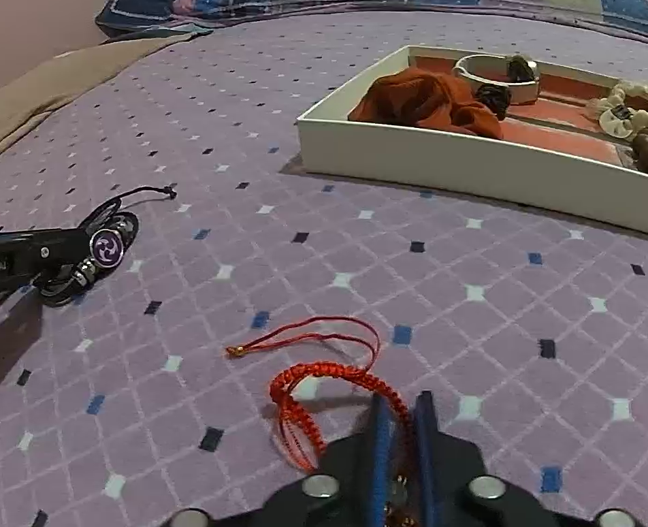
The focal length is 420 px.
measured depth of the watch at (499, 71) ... 35.0 cm
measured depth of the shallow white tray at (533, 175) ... 19.1 cm
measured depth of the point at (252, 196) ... 23.8 cm
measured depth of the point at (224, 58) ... 58.9 cm
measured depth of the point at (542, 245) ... 17.7 cm
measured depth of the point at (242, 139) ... 30.9 cm
